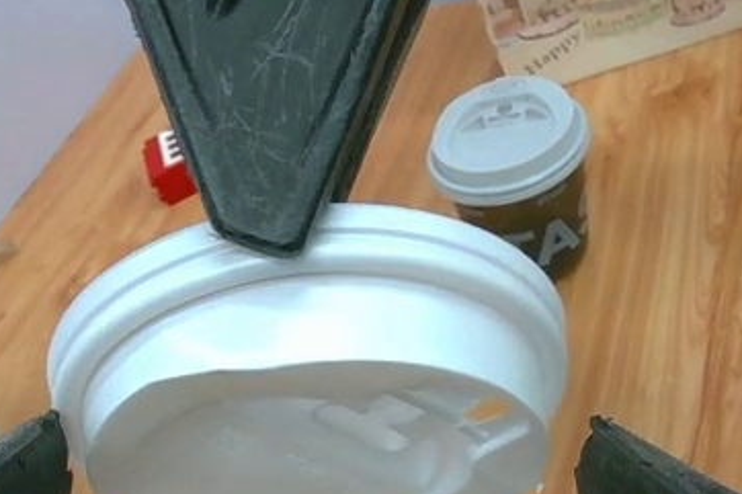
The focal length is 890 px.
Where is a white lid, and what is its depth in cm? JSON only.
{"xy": [269, 386], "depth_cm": 12.5}
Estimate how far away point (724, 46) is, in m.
0.626
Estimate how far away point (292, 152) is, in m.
0.118
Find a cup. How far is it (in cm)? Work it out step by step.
Position in the image: (511, 140)
Edges: (445, 109), (586, 201)
Size in pixels = sqrt((586 - 445)^2 + (201 - 109)^2) = 168 px
Actual size ≈ 9.5 cm
Depth = focal length * actual size / size in pixels = 890 * 9.5 / 168 = 50.3 cm
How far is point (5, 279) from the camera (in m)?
0.770
